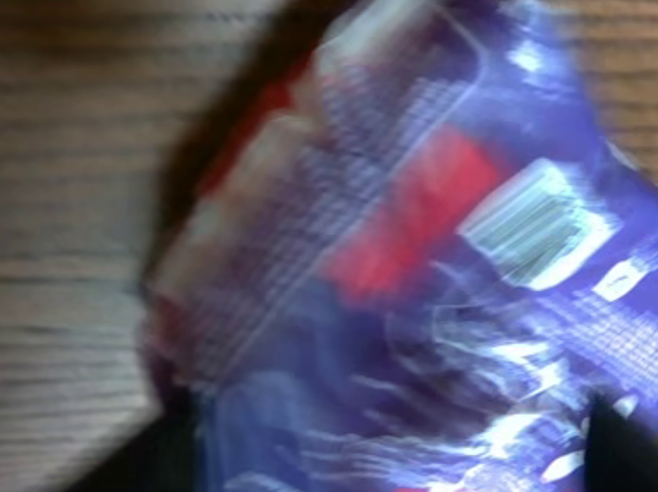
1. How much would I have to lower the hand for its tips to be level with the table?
2.7 inches.
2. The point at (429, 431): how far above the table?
2.5 inches.
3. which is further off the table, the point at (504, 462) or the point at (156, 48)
The point at (504, 462).
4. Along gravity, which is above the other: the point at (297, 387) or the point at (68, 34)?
The point at (297, 387).
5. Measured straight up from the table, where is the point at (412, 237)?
2.3 inches.
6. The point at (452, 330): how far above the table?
2.4 inches.
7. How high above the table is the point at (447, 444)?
2.5 inches.
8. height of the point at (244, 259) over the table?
1.8 inches.
